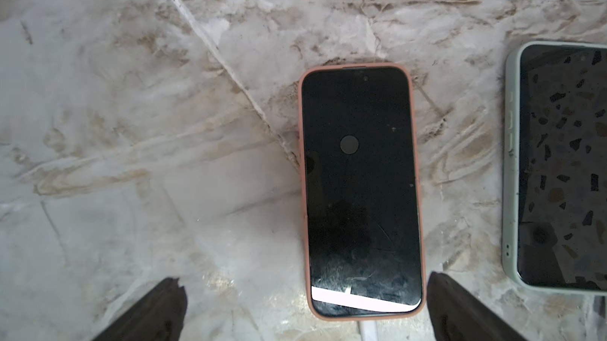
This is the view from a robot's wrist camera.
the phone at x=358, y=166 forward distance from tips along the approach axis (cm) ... 7.1
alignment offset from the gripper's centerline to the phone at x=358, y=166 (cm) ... right 3.3, then up 0.5
